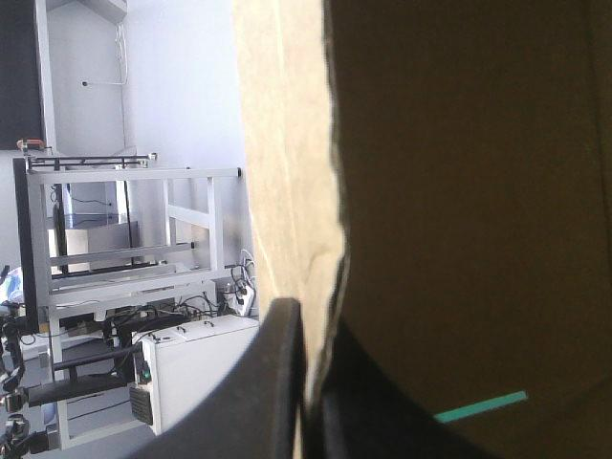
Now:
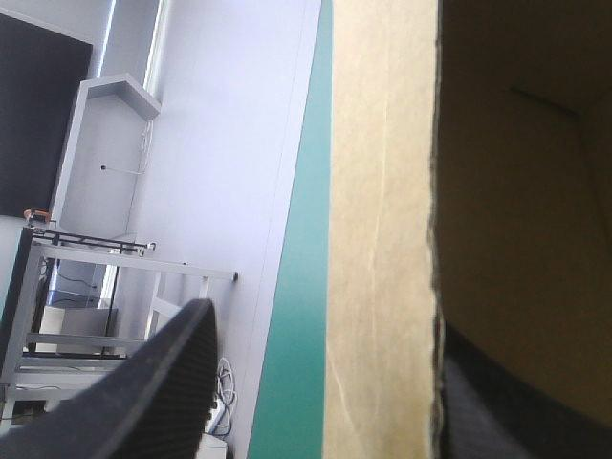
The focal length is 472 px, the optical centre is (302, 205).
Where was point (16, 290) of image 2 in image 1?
[28, 220]
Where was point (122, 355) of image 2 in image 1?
[152, 262]
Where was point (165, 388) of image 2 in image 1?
on the gripper
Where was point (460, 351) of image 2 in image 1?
on the gripper
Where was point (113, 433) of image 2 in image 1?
on the gripper
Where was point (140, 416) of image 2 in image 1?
on the gripper
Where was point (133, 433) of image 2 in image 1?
on the gripper
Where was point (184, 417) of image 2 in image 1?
on the gripper
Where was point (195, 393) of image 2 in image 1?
on the gripper
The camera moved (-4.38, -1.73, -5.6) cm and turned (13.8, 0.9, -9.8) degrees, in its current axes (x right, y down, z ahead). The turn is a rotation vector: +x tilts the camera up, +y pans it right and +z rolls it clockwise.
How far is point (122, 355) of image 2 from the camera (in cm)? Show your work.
Match in image 1: (152, 262)
Lens distortion: small
Without the rotation = (152, 262) rotated by (-13.8, -0.9, 9.8) degrees = (117, 354)
Disparity in x = 117 - 122 = -5 px, too small to triangulate
Depth by eye ~ 548.2 cm
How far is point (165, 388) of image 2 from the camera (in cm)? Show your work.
Match in image 1: it moves with the camera, so can't triangulate
Depth by eye ~ 8.2 cm
